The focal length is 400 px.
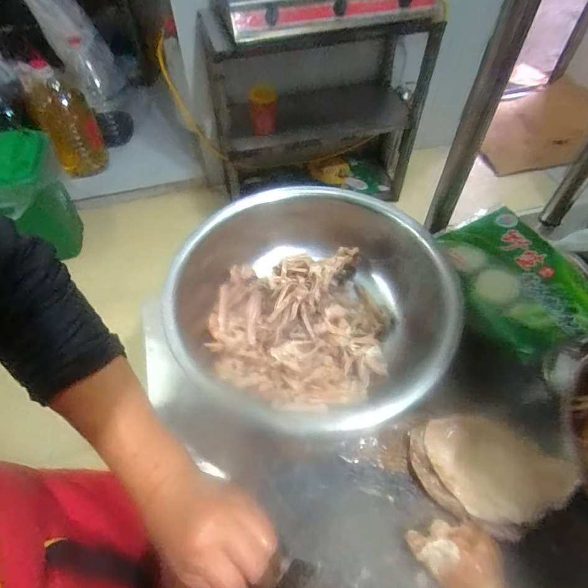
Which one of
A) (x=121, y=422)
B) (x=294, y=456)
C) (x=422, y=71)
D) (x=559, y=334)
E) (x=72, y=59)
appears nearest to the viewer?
(x=121, y=422)

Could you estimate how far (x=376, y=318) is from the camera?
2.023ft

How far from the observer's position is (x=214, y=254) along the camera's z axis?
68.2 centimetres

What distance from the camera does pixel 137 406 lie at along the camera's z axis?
0.382m

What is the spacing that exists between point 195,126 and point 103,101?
0.638 metres

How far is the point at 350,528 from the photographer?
0.393 metres

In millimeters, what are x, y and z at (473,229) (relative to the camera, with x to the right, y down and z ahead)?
(264, -95, 594)

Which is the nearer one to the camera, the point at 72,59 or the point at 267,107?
the point at 267,107

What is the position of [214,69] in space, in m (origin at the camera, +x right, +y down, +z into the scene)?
(-0.273, -0.764, 1.339)

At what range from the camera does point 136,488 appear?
0.363 metres

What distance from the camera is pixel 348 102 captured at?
1483mm

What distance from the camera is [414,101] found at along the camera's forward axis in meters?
1.457

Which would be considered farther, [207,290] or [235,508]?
[207,290]

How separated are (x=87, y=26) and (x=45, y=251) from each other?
2103 mm

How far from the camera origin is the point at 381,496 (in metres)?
0.408

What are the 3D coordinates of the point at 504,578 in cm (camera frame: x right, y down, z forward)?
(18.5, 25.1, 36.0)

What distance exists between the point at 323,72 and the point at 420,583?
139.4cm

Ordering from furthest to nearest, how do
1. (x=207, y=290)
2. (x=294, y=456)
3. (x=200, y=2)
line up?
(x=200, y=2), (x=207, y=290), (x=294, y=456)

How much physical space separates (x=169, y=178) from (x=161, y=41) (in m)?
0.624

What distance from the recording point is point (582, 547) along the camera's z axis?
38.9cm

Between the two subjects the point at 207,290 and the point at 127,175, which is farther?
the point at 127,175

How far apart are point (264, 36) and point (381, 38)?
356 millimetres

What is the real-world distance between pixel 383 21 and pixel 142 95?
1356 mm
